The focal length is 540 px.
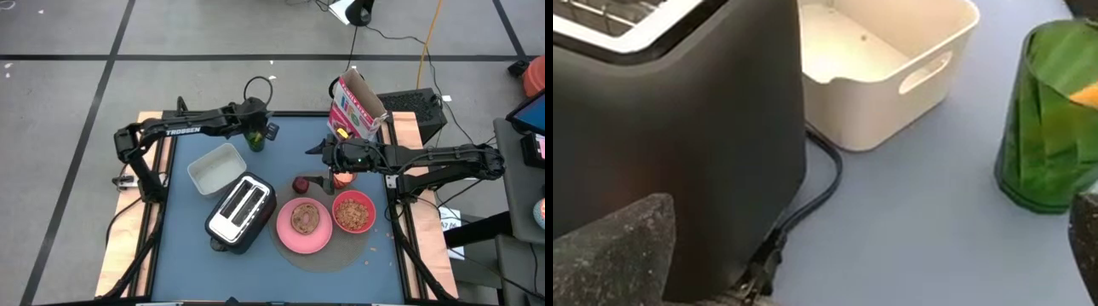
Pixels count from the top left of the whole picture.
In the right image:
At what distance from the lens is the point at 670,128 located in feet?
0.71

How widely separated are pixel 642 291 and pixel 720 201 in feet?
0.58

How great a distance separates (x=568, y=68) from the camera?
8.18 inches

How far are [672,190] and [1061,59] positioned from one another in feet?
0.88

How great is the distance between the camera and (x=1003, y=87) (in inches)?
18.48

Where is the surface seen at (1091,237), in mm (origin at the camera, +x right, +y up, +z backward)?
(49, -15, -99)

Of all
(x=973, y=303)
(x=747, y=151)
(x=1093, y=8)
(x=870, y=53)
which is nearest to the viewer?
(x=1093, y=8)

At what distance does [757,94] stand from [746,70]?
0.77 inches

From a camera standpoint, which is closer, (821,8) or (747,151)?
(747,151)

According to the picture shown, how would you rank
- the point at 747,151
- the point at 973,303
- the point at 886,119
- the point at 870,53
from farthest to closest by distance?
the point at 870,53 > the point at 886,119 > the point at 973,303 > the point at 747,151

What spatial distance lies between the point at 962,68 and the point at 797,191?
0.21 meters

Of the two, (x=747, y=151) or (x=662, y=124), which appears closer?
(x=662, y=124)

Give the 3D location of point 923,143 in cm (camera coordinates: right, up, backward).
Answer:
(7.6, 0.8, -42.3)

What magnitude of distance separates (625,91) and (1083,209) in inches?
6.56

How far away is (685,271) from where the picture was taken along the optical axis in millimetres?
289

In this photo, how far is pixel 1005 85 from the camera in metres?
0.47

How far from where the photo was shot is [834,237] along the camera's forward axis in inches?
14.32

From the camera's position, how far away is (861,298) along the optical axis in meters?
0.34

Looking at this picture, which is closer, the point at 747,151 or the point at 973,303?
the point at 747,151

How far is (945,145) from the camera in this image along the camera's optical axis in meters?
0.42

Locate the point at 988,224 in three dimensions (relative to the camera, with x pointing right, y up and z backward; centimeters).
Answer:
(11.2, -4.9, -37.5)

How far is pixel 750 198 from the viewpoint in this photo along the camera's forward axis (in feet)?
0.97

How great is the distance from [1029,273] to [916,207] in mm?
84
